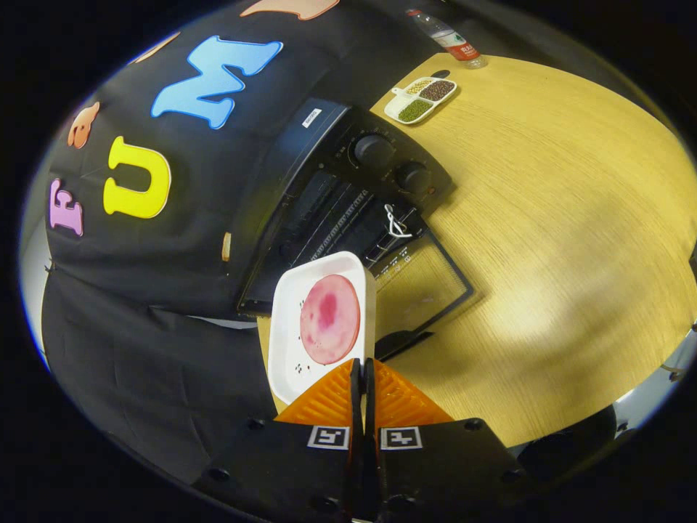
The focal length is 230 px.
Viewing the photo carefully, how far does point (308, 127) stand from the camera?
0.203 m

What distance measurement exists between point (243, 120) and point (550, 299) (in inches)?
29.36

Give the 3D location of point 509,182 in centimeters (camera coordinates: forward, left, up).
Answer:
(21.9, -19.2, 11.3)

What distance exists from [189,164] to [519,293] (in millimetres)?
787

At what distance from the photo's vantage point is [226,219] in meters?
0.651

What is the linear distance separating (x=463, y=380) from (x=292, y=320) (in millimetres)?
196

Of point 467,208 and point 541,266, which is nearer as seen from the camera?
point 541,266

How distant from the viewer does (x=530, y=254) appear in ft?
0.607

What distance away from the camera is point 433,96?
318 mm

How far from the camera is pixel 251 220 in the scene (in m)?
0.276

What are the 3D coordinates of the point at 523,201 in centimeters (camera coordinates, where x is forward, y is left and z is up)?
(20.1, -19.6, 8.0)

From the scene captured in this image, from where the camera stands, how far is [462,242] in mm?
259

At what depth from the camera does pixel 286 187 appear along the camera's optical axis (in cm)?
20.3

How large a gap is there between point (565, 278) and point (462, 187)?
191mm

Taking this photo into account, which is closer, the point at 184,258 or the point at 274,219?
the point at 274,219

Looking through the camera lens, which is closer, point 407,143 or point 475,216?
point 407,143

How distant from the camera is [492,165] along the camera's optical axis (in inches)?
9.44
